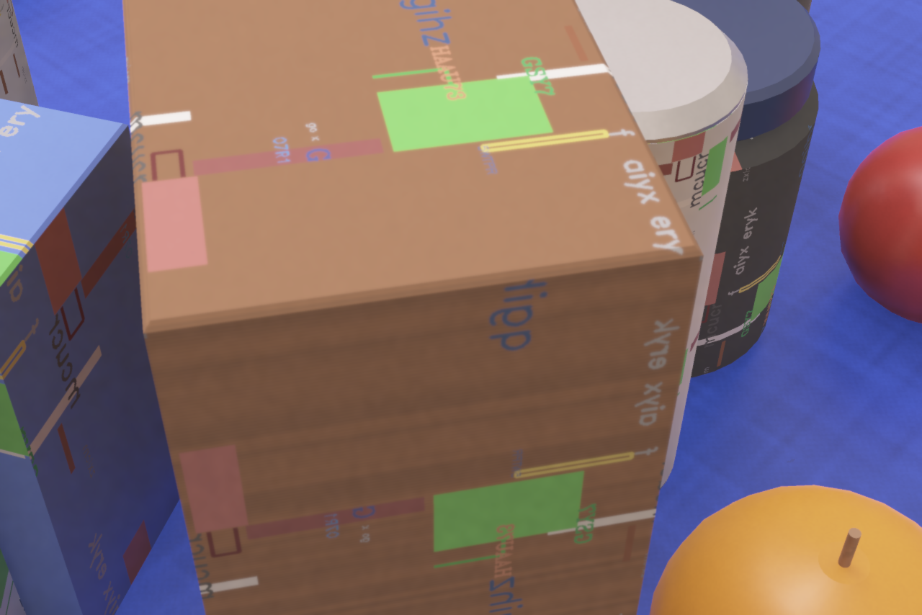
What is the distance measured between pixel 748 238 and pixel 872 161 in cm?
6.7

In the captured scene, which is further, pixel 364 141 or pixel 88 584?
pixel 88 584

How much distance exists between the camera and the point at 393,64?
6.27 inches

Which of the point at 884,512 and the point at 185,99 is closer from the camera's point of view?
the point at 185,99

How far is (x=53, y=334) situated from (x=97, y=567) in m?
0.073

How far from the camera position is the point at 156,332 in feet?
0.422

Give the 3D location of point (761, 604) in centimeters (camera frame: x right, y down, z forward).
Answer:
(6.0, 6.0, 27.1)

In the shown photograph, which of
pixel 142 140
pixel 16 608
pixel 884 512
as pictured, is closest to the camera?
pixel 142 140

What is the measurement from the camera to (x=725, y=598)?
275 millimetres

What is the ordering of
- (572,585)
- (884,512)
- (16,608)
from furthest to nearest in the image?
(16,608) → (884,512) → (572,585)

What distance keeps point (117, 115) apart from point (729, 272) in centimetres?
24.1

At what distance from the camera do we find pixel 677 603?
285 mm

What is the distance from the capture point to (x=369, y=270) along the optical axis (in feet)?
0.439

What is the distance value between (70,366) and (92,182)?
1.58 inches

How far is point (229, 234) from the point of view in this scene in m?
0.137

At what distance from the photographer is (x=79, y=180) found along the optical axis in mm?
276

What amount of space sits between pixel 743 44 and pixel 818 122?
159 millimetres

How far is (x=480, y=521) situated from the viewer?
0.161 m

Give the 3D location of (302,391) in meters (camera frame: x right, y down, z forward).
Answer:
(-0.016, 0.009, 0.139)

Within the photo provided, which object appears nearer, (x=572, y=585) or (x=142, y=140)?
(x=142, y=140)

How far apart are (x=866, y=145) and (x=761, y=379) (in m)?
0.127

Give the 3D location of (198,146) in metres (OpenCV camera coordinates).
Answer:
(-0.029, -0.018, 0.148)

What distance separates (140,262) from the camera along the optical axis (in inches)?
5.32
